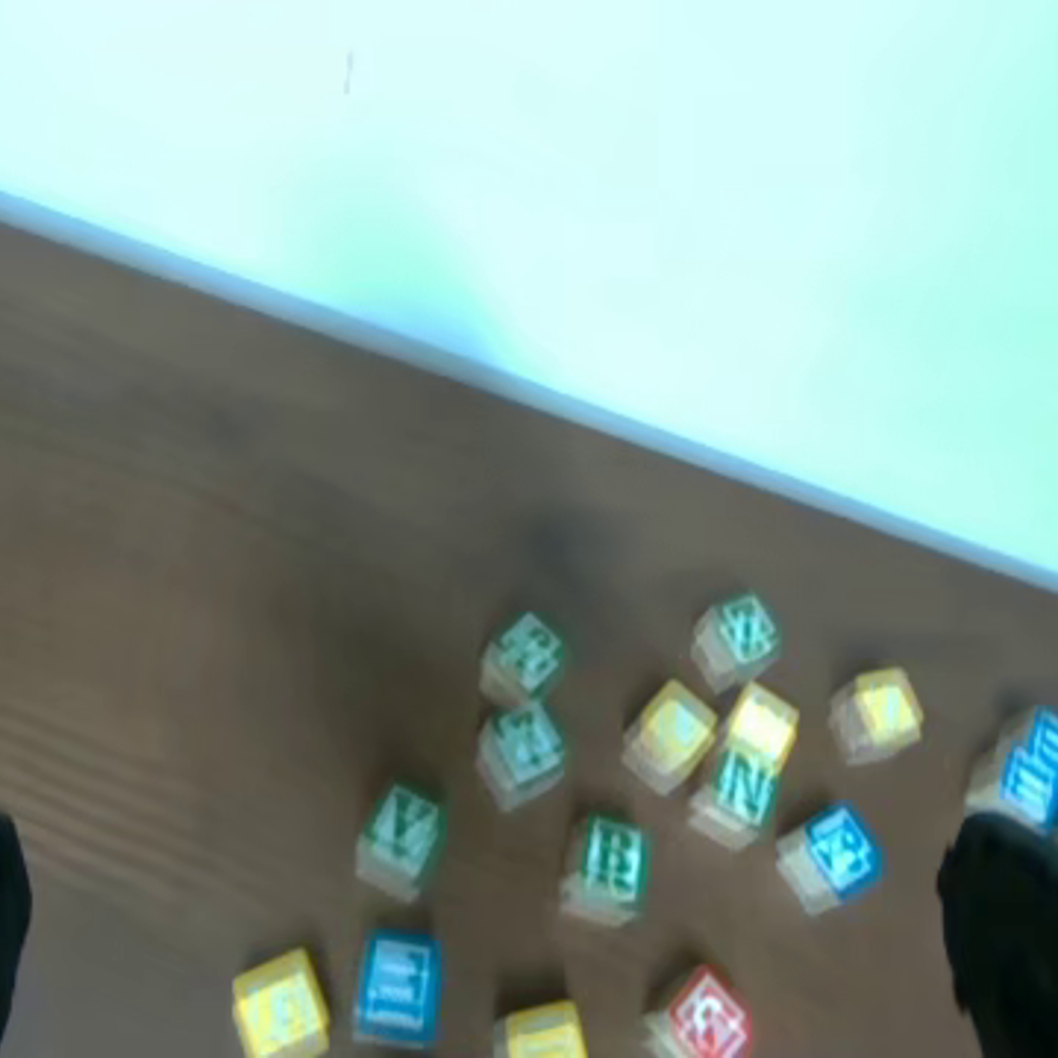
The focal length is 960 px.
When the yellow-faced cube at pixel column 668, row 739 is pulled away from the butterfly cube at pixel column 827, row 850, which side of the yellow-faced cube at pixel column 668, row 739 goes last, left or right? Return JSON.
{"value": "right"}
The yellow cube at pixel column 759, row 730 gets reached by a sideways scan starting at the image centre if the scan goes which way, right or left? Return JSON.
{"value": "right"}
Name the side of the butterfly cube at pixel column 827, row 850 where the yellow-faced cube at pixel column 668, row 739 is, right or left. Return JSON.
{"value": "left"}
